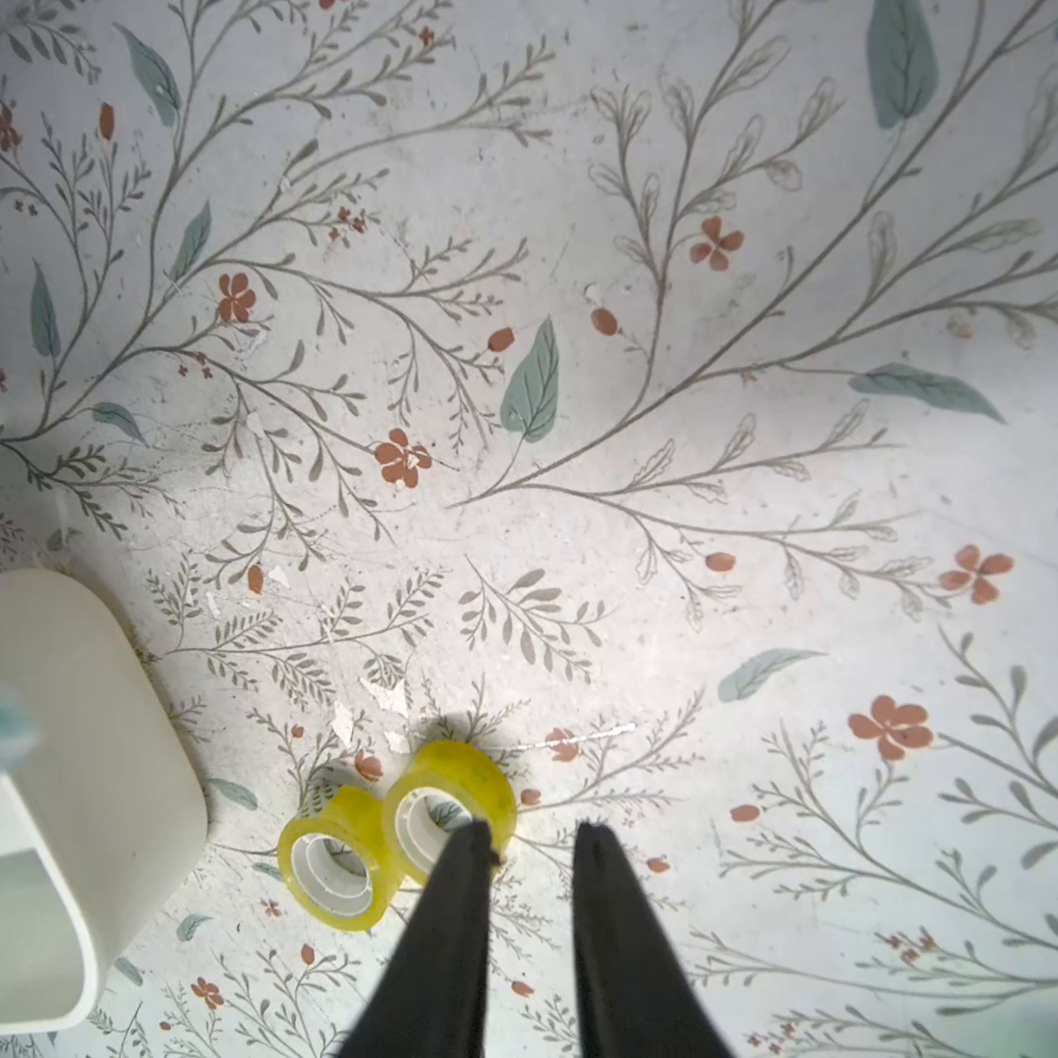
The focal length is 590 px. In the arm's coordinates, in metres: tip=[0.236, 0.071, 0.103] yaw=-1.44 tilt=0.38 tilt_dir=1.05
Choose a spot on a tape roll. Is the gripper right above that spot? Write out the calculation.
Tape roll: pixel (453, 784)
Going straight down, the gripper lands at: (635, 620)
Error right in the picture ≈ -0.057 m
Error up in the picture ≈ -0.057 m
Picture right, in the arm's axes = (cos(yaw), sin(yaw)) = (cos(-1.44), sin(-1.44)) = (0.130, -0.991)
Picture up, in the arm's axes = (-sin(yaw), cos(yaw)) = (0.991, 0.130)
Move = error right × picture right + error up × picture up = -0.057 × (0.130, -0.991) + (-0.057) × (0.991, 0.130) = (-0.064, 0.049) m
Goal = tip + move = (0.236, 0.071) + (-0.064, 0.049) = (0.172, 0.120) m
Length of the move = √((-0.064)² + 0.049²) = 0.081 m
Lined up (within 0.02 m)? 0.081 ≥ 0.02, so no
